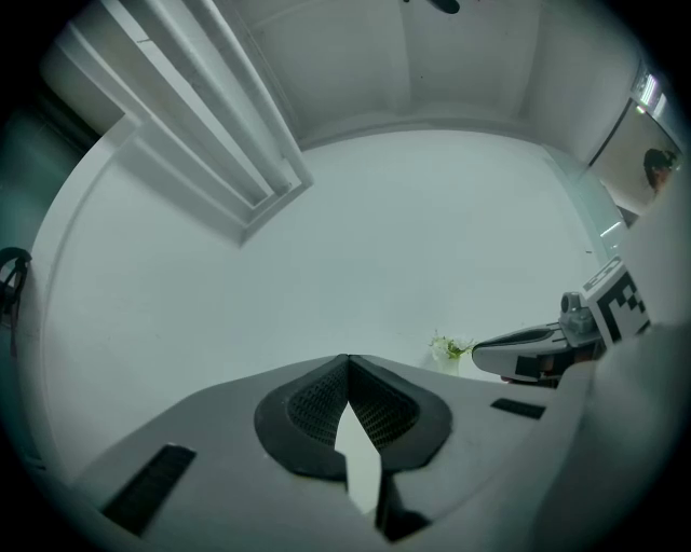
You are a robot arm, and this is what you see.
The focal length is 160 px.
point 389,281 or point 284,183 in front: Point 389,281
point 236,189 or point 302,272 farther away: Point 236,189
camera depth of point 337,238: 85.0 centimetres
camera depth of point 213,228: 87.5 centimetres
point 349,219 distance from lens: 87.2 centimetres
